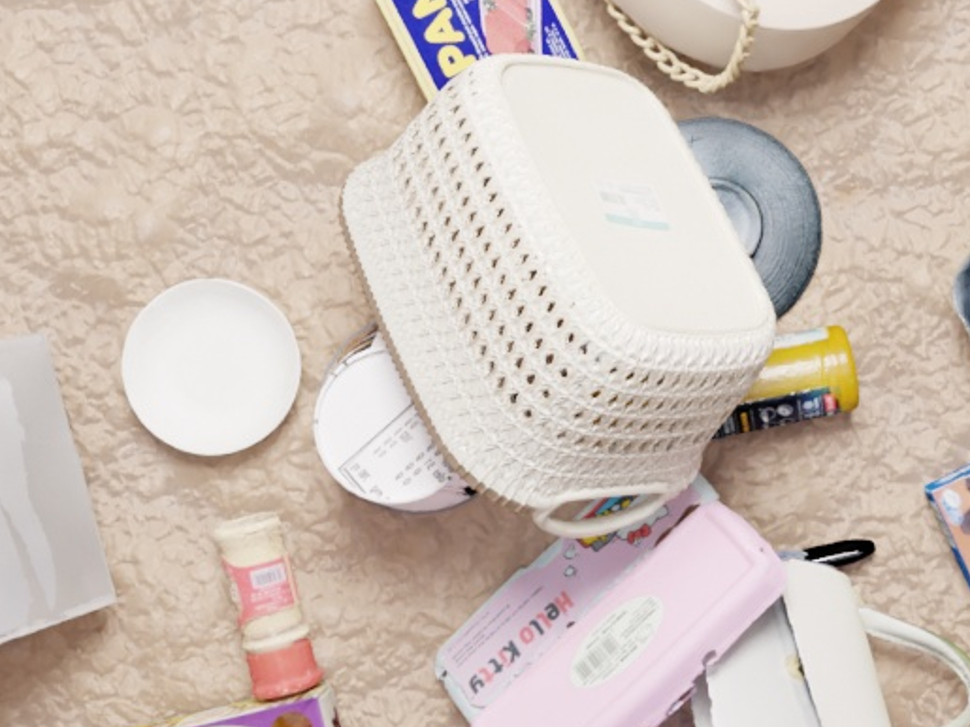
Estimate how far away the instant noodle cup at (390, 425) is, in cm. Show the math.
Endpoints: (357, 338), (458, 505)
Real size ≈ 11.2 cm
Size in the image = √((458 − 357)² + (505 − 338)²) = 195 px
Focal length ≈ 1730 px
Distance = focal length × real size ÷ size in the image = 1730 × 11.2 ÷ 195 = 99.4 cm
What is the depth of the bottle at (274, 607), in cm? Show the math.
Endpoints: (247, 516), (291, 697)
Real size ≈ 11.1 cm
Size in the image = √((291 − 247)² + (697 − 516)²) = 186 px
Distance = focal length × real size ÷ size in the image = 1730 × 11.1 ÷ 186 = 103.2 cm
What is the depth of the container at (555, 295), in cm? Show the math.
Endpoints: (452, 79), (677, 493)
Real size ≈ 25.3 cm
Size in the image = √((677 − 452)² + (493 − 79)²) = 471 px
Distance = focal length × real size ÷ size in the image = 1730 × 25.3 ÷ 471 = 92.9 cm
